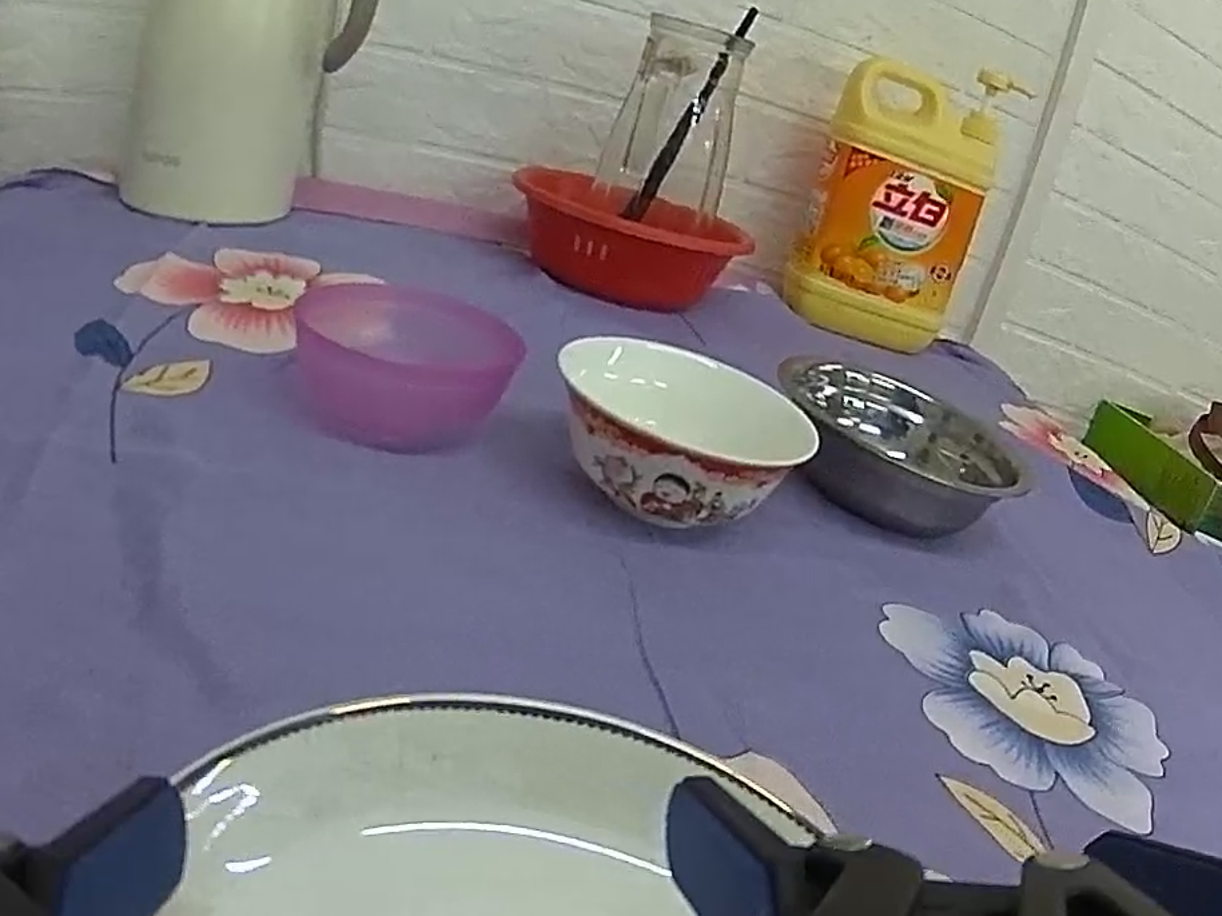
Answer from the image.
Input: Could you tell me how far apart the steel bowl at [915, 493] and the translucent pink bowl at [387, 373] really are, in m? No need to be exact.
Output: That's roughly 0.25 m.
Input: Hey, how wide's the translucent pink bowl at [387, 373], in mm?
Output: Approximately 89 mm.
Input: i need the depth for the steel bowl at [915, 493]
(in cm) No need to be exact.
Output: Its depth is about 43 cm.
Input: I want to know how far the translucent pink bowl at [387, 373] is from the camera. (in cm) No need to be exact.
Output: I'd estimate 38 cm.
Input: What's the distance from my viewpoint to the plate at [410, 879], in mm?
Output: The camera is 206 mm from the plate at [410, 879].
